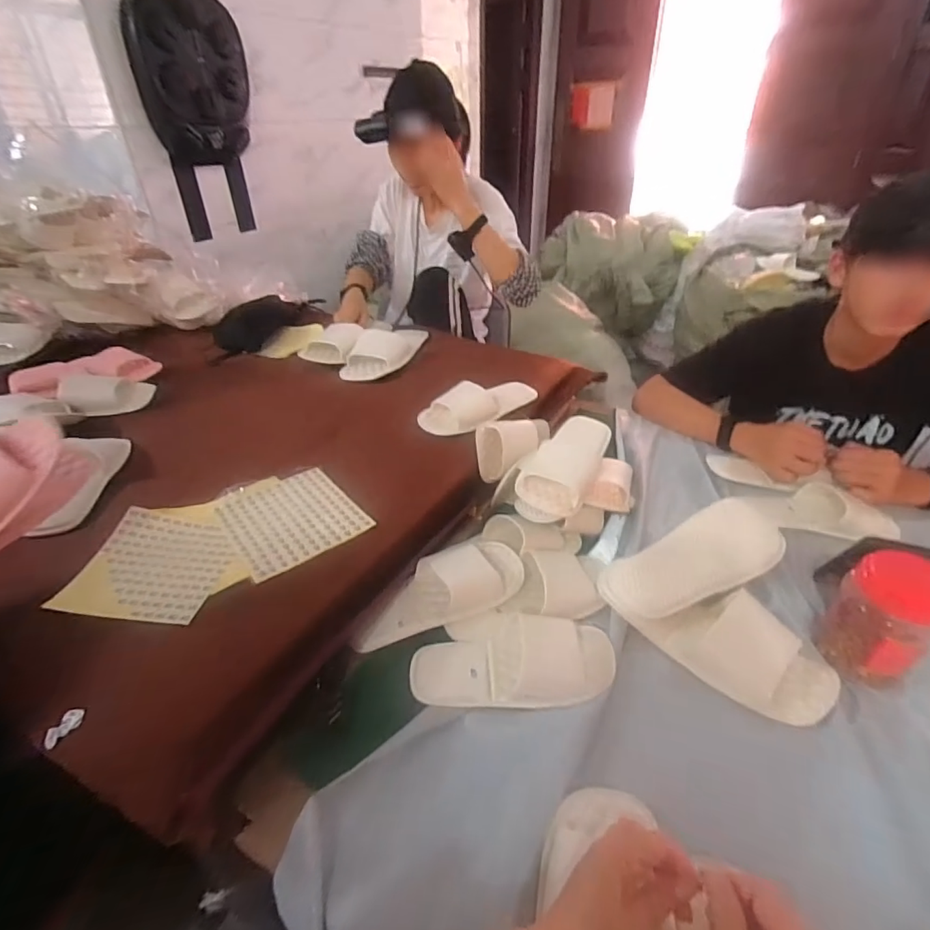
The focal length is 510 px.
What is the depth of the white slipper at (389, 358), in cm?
109.2
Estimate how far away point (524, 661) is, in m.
0.544
